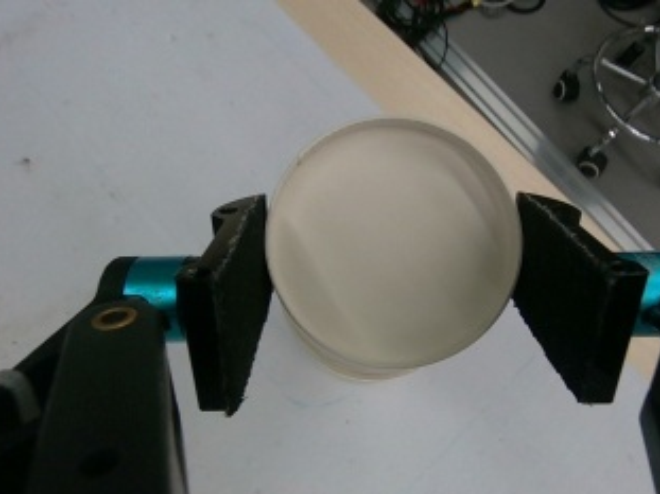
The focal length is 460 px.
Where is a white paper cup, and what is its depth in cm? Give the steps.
Position in the image: (393, 223)
Edges: (280, 300), (506, 187)
Size in the image = √((506 − 280)² + (300 − 187)²) = 253 px
True size ≈ 5.5 cm
Depth = focal length × true size ÷ size in the image = 460 × 5.5 ÷ 253 = 10.0 cm
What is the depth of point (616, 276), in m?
0.074
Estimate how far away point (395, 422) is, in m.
0.311
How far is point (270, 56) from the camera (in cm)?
39.4
